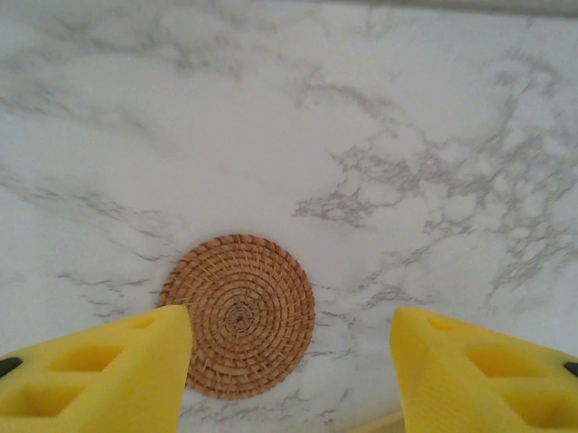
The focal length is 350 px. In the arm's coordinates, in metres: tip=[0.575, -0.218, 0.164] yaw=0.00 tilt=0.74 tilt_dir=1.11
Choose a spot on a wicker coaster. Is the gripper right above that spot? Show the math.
Wicker coaster: pixel (246, 292)
Where the gripper would land: (209, 287)
Gap right in the picture ≈ 0.024 m
Gap up in the picture ≈ -0.004 m
Picture right, in the arm's axes = (cos(yaw), sin(yaw)) = (cos(0.00), sin(0.00)) = (1.000, 0.000)
Picture up, in the arm's axes = (-sin(yaw), cos(yaw)) = (0.000, 1.000)
Move = gap right · picture right + gap up · picture up = 0.024 · (1.000, 0.000) + (-0.004) · (0.000, 1.000) = (0.024, -0.004) m
Goal = tip + move = (0.575, -0.218) + (0.024, -0.004) = (0.599, -0.222) m
Length of the move = √(0.024² + (-0.004)²) = 0.024 m
Lined up (within 0.02 m)? 0.024 ≥ 0.02, so no
